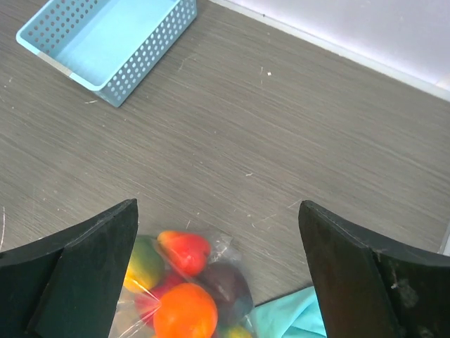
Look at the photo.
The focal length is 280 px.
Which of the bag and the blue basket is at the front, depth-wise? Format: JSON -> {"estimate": "bag"}
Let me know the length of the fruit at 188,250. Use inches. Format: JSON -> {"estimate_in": 3.0}
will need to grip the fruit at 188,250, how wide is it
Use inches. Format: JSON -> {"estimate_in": 2.1}
